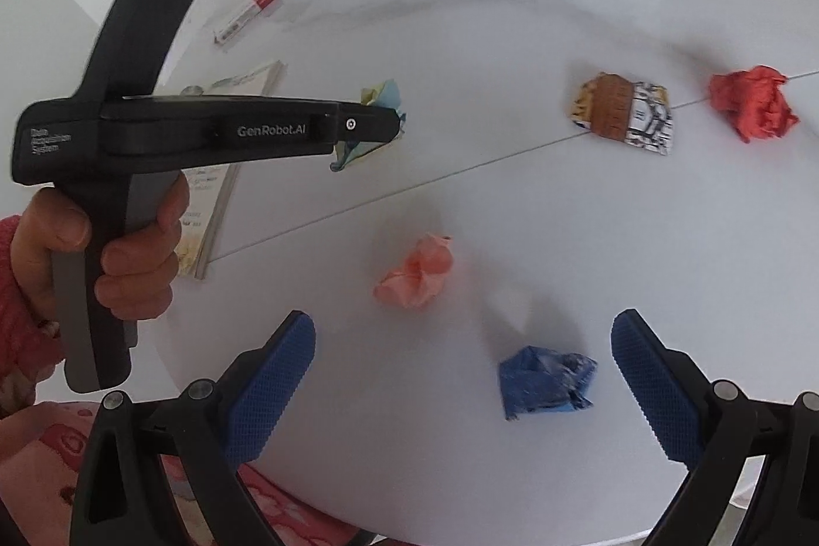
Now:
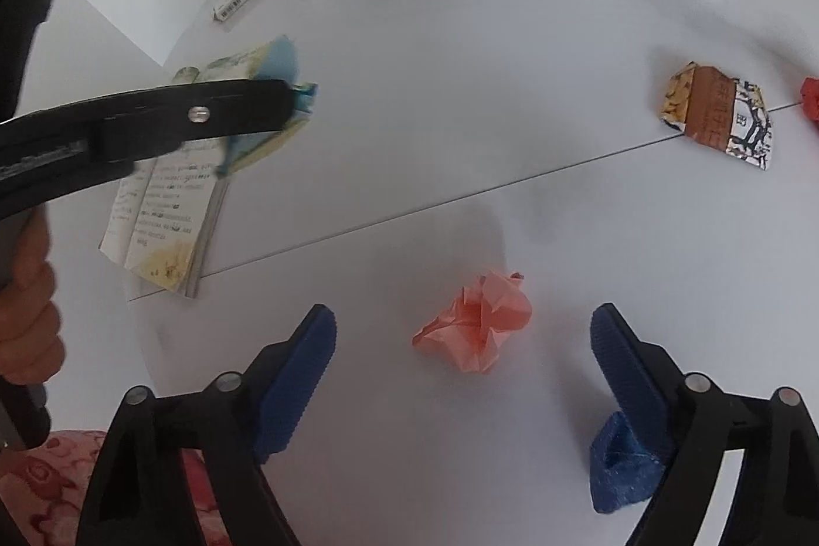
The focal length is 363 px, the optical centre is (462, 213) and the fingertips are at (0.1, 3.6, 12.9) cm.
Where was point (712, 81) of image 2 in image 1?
[613, 86]
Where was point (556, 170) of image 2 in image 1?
[482, 164]
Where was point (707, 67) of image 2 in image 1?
[611, 75]
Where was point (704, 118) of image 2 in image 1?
[605, 116]
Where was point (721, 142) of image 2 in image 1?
[620, 135]
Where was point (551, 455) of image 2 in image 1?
[472, 372]
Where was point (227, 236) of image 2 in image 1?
[230, 227]
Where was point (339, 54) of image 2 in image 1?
[324, 77]
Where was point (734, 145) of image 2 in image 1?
[633, 136]
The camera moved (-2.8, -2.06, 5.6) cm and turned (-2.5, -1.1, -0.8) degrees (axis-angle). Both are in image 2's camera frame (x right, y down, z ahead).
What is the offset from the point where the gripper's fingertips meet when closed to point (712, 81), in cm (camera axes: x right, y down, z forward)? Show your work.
Same point in image 1: (613, 86)
Lens distortion: too large to triangulate
Depth by eye ≈ 14.4 cm
Right of the camera ≈ 12.9 cm
Down from the camera ≈ -6.8 cm
Offset = (right, down, depth) − fingertips = (12.9, -6.8, 14.4) − (0.1, 3.6, 12.9) = (12.8, -10.4, 1.5) cm
Between the fingers? no
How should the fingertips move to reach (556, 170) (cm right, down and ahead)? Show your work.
Same point in image 1: (482, 164)
Lens distortion: small
With the camera's turn undone = (482, 164) rotated by (2.5, 1.1, 0.8) degrees = (490, 148)
Disparity in x = 490 − 556 = -66 px
Pixels from centre = 490 − 462 = 28 px
Depth = (focal length × move right − pixels from centre × move ahead) ÷ disparity = (363 × (-2.8) − 28 × 5.6) ÷ (-66) = (-1016.4 − 156.8) ÷ (-66) = -1173.2 ÷ (-66) = 17.8 cm
Right of the camera ≈ 4.8 cm
Down from the camera ≈ -2.2 cm
Offset = (right, down, depth) − fingertips = (4.8, -2.2, 17.8) − (0.1, 3.6, 12.9) = (4.7, -5.8, 4.9) cm
Between the fingers? no
